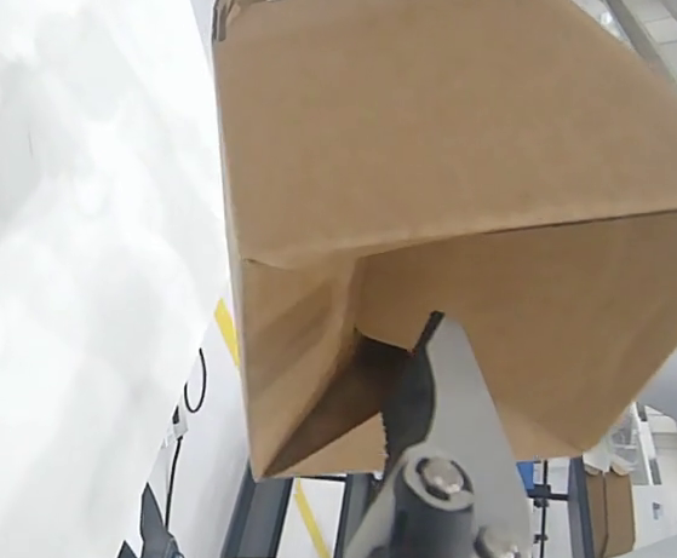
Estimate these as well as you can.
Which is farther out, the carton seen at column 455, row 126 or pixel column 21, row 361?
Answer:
pixel column 21, row 361
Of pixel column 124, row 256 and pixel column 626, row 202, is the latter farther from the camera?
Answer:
no
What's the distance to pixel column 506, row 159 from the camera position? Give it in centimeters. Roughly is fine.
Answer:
11
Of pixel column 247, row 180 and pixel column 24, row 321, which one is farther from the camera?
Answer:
pixel column 24, row 321
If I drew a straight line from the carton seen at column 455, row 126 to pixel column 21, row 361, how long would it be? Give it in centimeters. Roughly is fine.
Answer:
32
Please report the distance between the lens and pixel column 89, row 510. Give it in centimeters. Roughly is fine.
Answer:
40
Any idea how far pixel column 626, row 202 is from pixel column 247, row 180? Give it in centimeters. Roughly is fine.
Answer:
6
